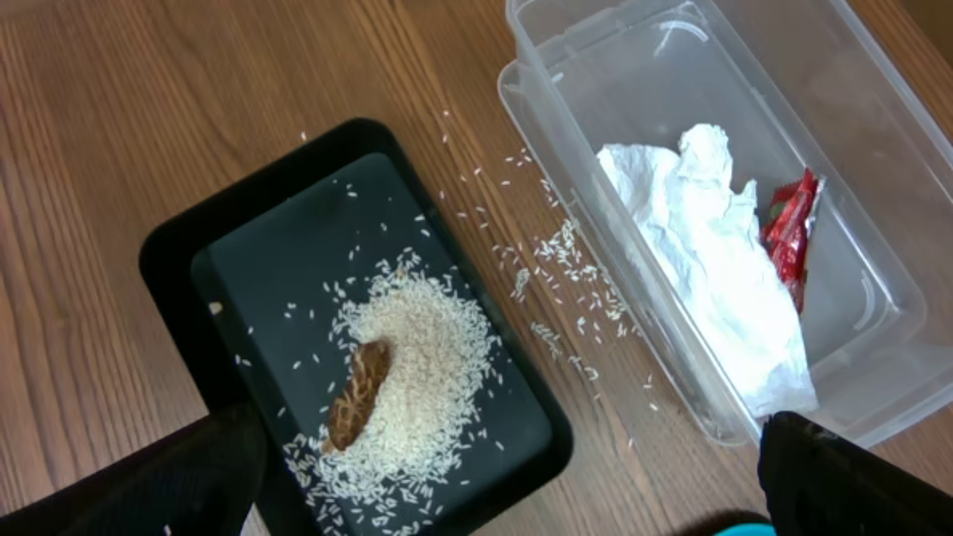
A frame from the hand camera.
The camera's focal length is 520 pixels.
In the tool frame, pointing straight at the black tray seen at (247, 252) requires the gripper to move down.
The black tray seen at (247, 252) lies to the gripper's left.
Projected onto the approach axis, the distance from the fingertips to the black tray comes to 26.6cm.
